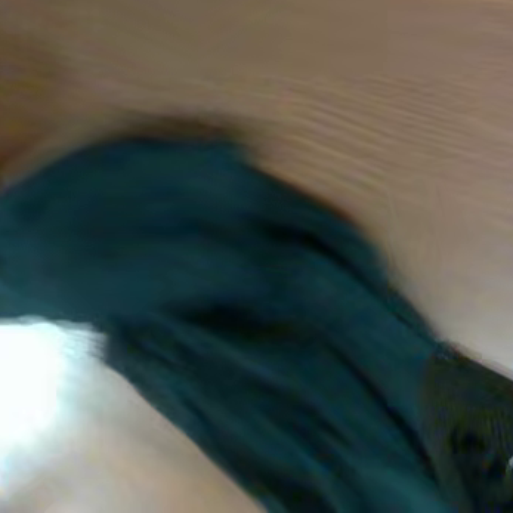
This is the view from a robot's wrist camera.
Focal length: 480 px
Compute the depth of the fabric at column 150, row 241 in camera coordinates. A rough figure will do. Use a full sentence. The fabric at column 150, row 241 lies at roughly 285 mm from the camera.
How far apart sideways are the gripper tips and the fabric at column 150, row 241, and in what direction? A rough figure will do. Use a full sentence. The lateral offset of the fabric at column 150, row 241 from the gripper fingertips is 27 mm left.
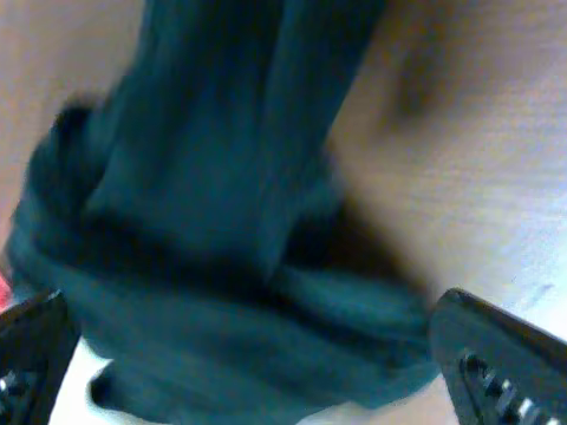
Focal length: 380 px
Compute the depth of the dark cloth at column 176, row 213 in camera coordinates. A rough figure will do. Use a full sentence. The dark cloth lies at roughly 154 mm from the camera.
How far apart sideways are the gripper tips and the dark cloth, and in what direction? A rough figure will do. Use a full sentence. The lateral offset of the dark cloth from the gripper fingertips is 31 mm left.
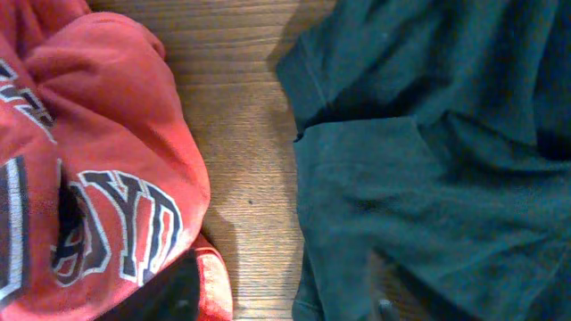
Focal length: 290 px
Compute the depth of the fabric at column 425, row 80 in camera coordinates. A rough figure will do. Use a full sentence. The fabric at column 425, row 80 lies at roughly 157 mm from the camera.
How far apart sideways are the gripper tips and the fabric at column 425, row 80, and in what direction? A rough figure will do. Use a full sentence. The lateral offset of the fabric at column 425, row 80 from the gripper fingertips is 76 mm right.
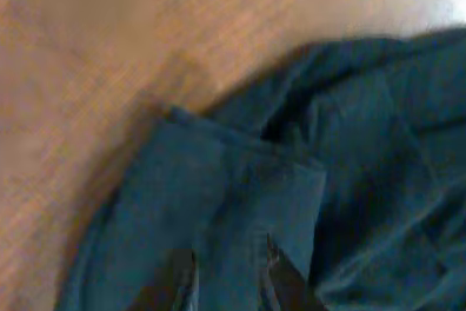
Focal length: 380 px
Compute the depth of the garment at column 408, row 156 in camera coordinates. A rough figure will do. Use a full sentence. The garment lies at roughly 195 mm from the camera.
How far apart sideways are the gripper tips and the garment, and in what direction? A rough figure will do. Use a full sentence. The lateral offset of the garment from the gripper fingertips is 92 mm right.
